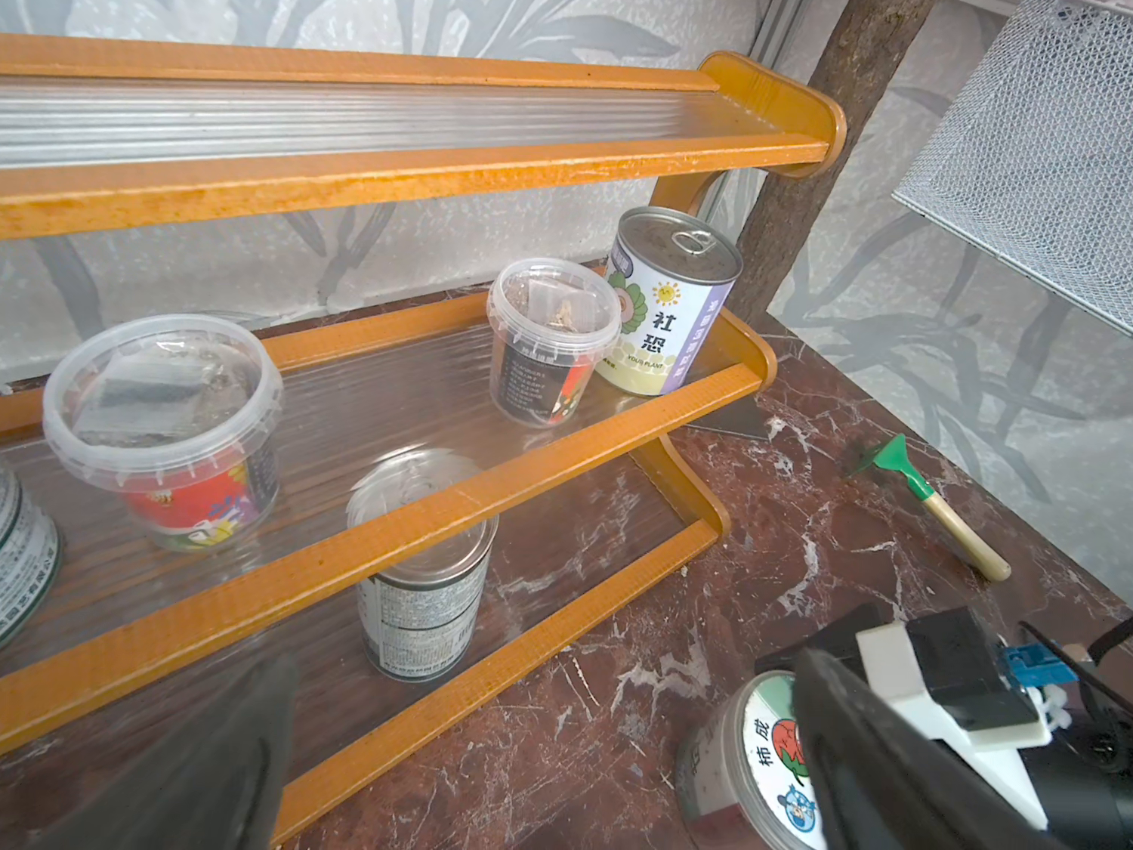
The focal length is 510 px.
Quick one: is the purple-banded tin under 4 in wide?
A: No
B: Yes
Answer: B
Work out how far the purple-banded tin is from the camera's viewpoint.
A: 18 in
B: 11 in
C: 30 in
Answer: B
